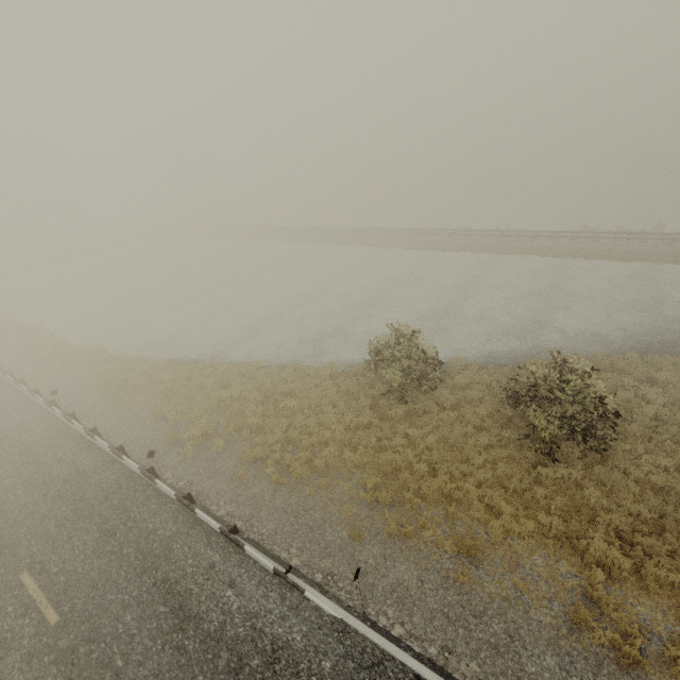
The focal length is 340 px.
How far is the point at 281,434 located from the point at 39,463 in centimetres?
943

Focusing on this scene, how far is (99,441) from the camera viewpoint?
12781 millimetres

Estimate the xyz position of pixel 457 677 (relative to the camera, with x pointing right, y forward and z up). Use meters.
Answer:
(2.32, 6.73, -6.68)

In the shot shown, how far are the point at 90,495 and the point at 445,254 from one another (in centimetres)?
2975

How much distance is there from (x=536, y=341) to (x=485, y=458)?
8.73 meters

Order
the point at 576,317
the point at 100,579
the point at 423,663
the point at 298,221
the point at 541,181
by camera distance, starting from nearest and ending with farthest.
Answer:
the point at 423,663
the point at 100,579
the point at 576,317
the point at 298,221
the point at 541,181

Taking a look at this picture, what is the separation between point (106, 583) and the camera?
29.1ft

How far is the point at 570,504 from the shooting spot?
948 centimetres

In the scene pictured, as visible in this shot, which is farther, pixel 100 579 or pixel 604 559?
pixel 100 579

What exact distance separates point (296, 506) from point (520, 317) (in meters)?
16.1

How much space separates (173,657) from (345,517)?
4.86 metres

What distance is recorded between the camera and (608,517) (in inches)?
342

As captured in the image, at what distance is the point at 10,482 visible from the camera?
1238cm

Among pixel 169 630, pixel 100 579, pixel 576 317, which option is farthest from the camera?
pixel 576 317

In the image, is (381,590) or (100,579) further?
(100,579)

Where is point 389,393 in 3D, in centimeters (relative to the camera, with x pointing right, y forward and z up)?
(208, 1434, -226)

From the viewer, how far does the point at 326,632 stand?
749 centimetres

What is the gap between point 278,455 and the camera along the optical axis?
11.9 metres

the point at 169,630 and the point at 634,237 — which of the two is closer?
the point at 169,630

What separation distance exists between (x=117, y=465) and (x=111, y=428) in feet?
9.48
